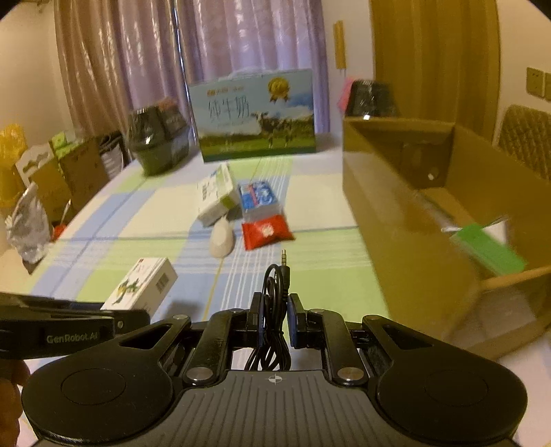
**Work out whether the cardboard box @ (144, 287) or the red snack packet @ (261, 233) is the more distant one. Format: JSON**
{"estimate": "red snack packet"}

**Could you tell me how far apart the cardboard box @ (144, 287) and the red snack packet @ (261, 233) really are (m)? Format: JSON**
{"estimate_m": 0.172}

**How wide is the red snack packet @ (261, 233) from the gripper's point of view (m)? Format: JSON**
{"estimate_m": 0.034}

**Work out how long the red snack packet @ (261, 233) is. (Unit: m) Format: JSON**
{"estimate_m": 0.060}

